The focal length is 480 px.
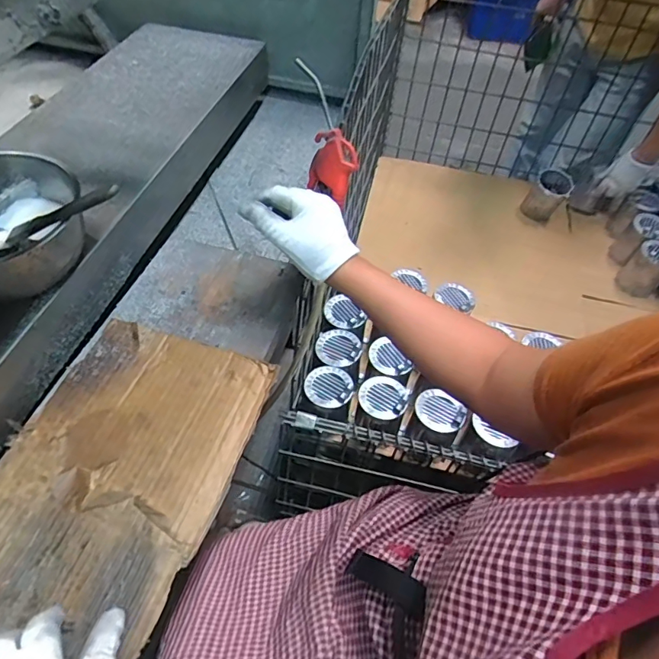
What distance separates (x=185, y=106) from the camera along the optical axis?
76.8 cm

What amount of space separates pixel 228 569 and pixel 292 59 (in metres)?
1.001

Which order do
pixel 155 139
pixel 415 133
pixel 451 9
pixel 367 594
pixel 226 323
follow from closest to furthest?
1. pixel 367 594
2. pixel 226 323
3. pixel 155 139
4. pixel 415 133
5. pixel 451 9

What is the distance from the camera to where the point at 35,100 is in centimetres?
95.9

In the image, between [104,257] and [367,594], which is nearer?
[367,594]

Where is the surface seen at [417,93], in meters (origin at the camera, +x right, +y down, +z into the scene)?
(0.237, -0.634, 1.277)

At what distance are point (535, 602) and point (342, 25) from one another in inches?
38.76

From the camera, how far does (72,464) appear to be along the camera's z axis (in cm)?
45.1

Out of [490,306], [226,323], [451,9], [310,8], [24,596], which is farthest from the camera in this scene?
[451,9]

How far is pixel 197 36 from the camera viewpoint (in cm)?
91.6

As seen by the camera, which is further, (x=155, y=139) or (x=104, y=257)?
(x=155, y=139)

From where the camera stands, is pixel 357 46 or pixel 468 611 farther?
pixel 357 46

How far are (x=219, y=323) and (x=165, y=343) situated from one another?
65mm

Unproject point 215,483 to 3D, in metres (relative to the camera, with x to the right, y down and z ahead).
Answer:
(-0.107, 0.145, 0.445)

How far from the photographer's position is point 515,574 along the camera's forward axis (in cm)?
27.6

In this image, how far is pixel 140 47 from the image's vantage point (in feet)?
2.871

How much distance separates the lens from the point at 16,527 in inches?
16.54

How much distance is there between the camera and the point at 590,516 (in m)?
0.251

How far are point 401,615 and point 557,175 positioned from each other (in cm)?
116.5

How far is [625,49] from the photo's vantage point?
1083 mm

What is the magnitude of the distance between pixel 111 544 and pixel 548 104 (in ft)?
4.665

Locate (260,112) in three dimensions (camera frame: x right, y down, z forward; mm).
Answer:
(-145, -456, 999)

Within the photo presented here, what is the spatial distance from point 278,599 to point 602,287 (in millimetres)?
1022
